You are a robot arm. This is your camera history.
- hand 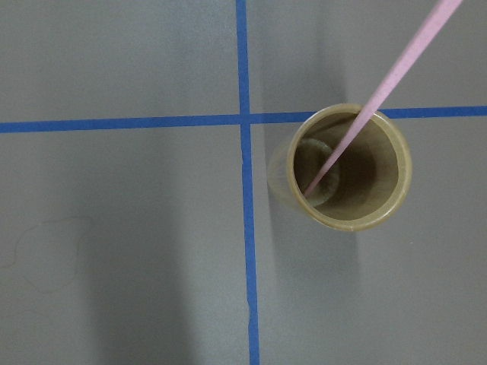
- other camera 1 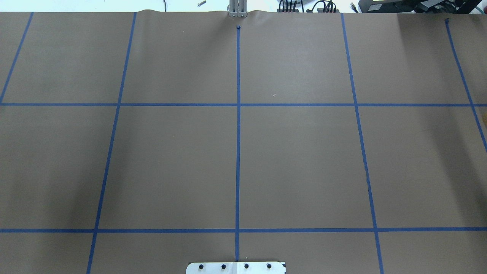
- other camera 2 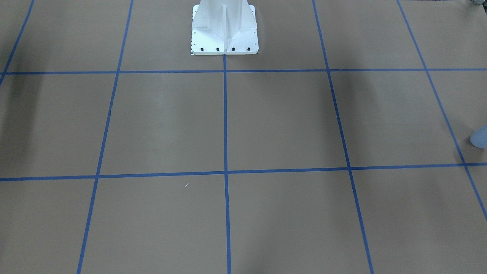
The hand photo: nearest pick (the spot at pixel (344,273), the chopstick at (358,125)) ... the chopstick at (358,125)
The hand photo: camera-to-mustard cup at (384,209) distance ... 227 millimetres
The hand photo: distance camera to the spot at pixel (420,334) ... 359 millimetres
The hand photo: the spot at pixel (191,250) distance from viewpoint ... 348 millimetres
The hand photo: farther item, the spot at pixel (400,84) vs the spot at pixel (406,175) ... the spot at pixel (400,84)
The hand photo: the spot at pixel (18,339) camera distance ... 341 millimetres
